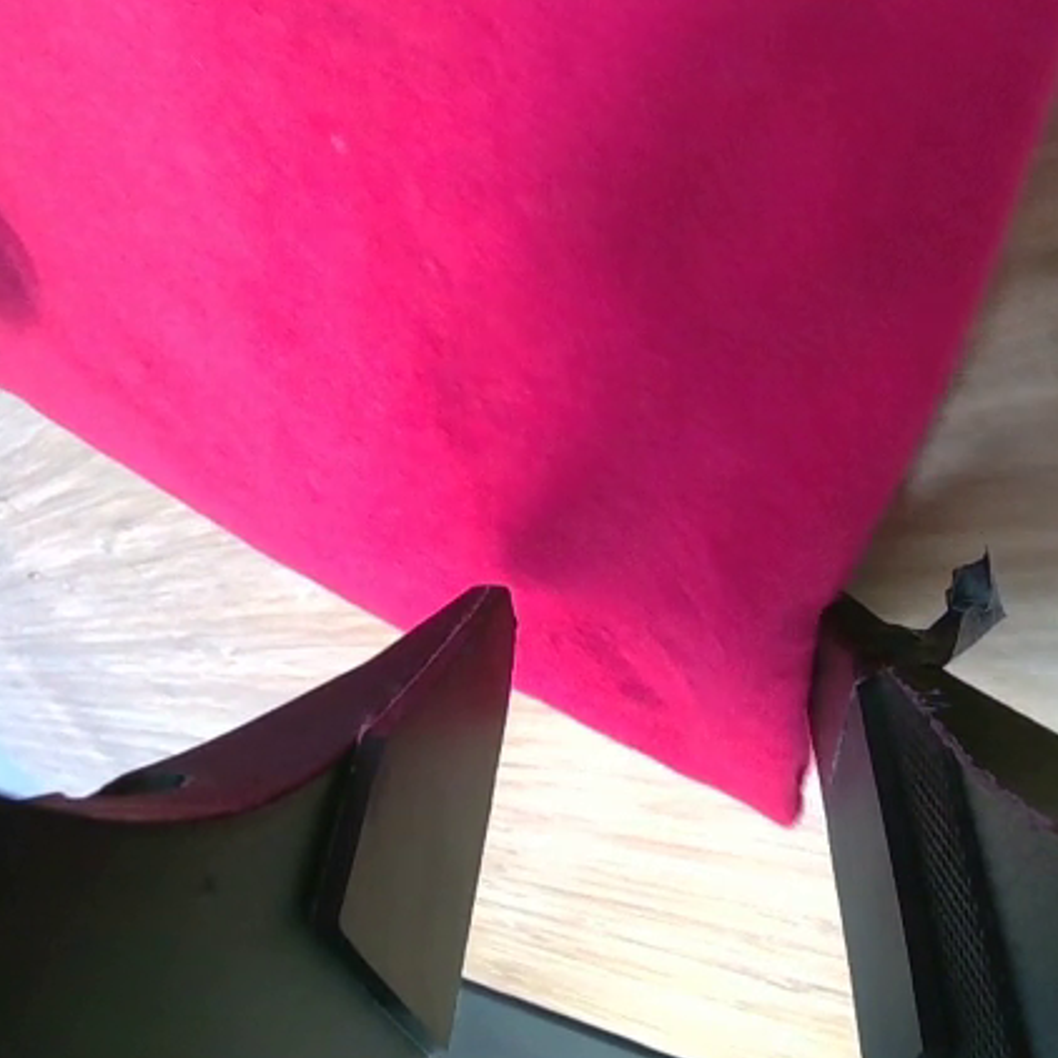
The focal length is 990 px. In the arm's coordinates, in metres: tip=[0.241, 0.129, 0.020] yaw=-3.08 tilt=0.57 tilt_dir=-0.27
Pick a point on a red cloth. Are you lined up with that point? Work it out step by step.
Red cloth: at (530, 241)
Going straight down, the gripper lands at: (657, 611)
Error right in the image ≈ -0.018 m
Error up in the image ≈ 0.056 m
Image right, in the arm's axes = (cos(yaw), sin(yaw)) = (cos(-3.08), sin(-3.08)) = (-0.998, -0.062)
Image up, in the arm's axes = (-sin(yaw), cos(yaw)) = (0.062, -0.998)
Move = error right × image right + error up × image up = -0.018 × (-0.998, -0.062) + 0.056 × (0.062, -0.998) = (0.021, -0.055) m
New position = tip + move = (0.241, 0.129) + (0.021, -0.055) = (0.262, 0.074) m
Length of the move = √(0.021² + (-0.055)²) = 0.059 m
Lined up (within 0.02 m)? 0.059 ≥ 0.02, so no
